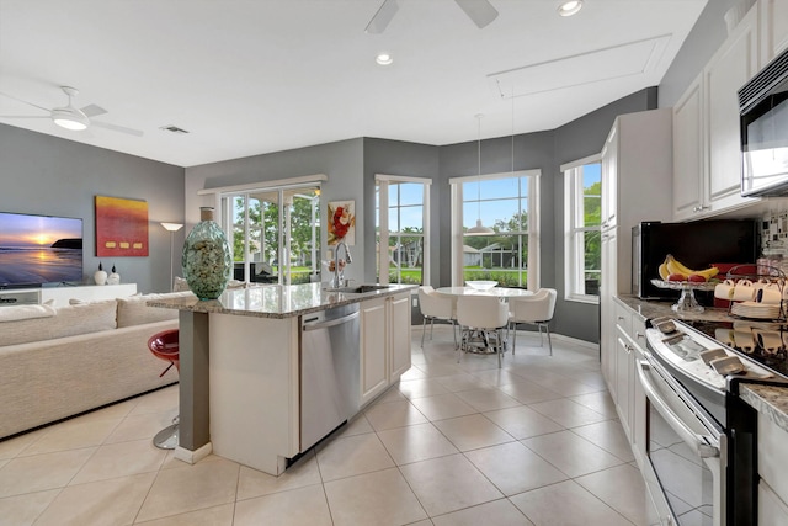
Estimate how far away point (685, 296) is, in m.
1.92
